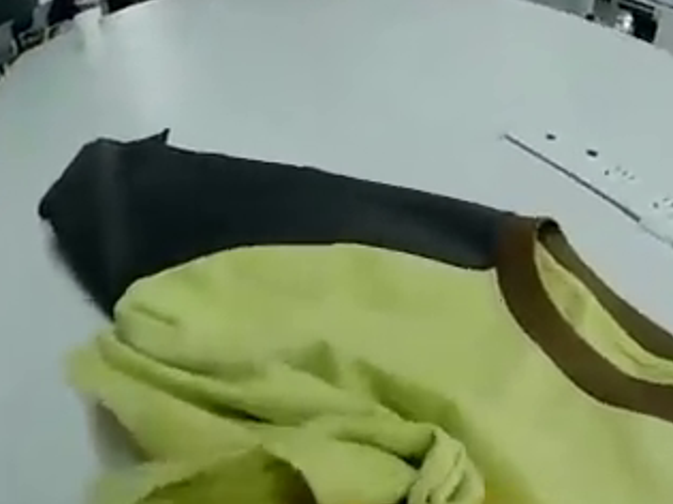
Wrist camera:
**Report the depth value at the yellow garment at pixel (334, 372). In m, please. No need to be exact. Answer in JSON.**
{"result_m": 0.14}

